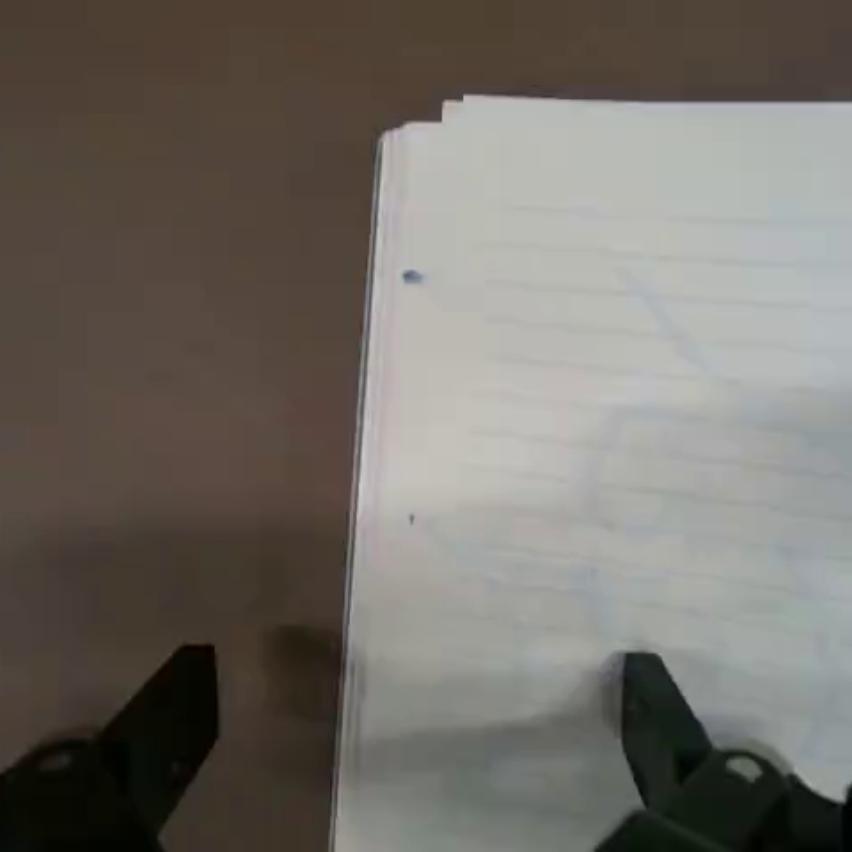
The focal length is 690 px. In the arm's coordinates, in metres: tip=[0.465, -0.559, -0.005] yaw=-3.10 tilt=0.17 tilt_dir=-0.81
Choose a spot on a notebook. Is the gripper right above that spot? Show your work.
Notebook: at (694, 377)
Where the gripper would land: (422, 659)
Offset right in the image ~ 0.059 m
Offset up in the image ~ 0.062 m
Image right, in the arm's axes = (cos(yaw), sin(yaw)) = (cos(-3.10), sin(-3.10)) = (-0.999, -0.042)
Image up, in the arm's axes = (-sin(yaw), cos(yaw)) = (0.042, -0.999)
Move = offset right * image right + offset up * image up = 0.059 * (-0.999, -0.042) + 0.062 * (0.042, -0.999) = (-0.056, -0.064) m
Goal = tip + move = (0.465, -0.559) + (-0.056, -0.064) = (0.409, -0.623) m
Distance to move = sqrt((-0.056)**2 + (-0.064)**2) = 0.085 m
Lined up (within 0.02 m)? 0.085 >= 0.02, so no
